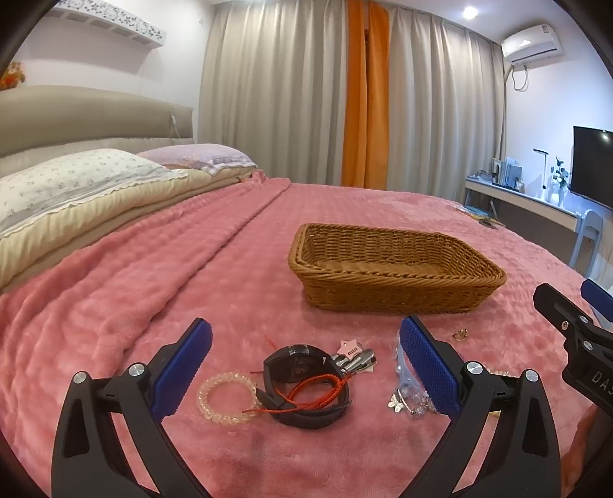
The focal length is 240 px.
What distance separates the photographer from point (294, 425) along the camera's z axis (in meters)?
0.133

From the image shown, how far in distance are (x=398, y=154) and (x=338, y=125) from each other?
0.603 meters

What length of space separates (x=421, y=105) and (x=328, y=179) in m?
1.175

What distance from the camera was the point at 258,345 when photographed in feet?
0.691

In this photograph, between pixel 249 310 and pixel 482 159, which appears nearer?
pixel 249 310

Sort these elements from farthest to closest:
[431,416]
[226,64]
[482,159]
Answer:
1. [482,159]
2. [226,64]
3. [431,416]

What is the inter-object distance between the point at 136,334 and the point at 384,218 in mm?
703

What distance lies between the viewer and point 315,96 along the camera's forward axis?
1.721 metres

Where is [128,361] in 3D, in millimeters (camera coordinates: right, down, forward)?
(-167, 102, 158)

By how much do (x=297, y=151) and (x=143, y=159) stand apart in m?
1.577

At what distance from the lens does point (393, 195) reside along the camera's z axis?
48.18 inches

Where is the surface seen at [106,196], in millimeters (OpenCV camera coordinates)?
(-410, -118, 345)

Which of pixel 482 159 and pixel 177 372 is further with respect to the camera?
pixel 482 159

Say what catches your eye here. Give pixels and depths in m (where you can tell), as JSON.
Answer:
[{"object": "black watch", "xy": [295, 365], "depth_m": 0.169}, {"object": "empty wicker basket", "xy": [395, 276], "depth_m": 0.226}, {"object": "red cord", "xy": [318, 394]}, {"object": "clear bead bracelet", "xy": [227, 398]}, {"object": "pink star tag", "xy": [351, 352], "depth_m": 0.203}]

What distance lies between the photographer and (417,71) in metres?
1.543

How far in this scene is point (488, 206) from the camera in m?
1.906

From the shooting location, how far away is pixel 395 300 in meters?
0.251

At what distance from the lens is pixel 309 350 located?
16.9 cm
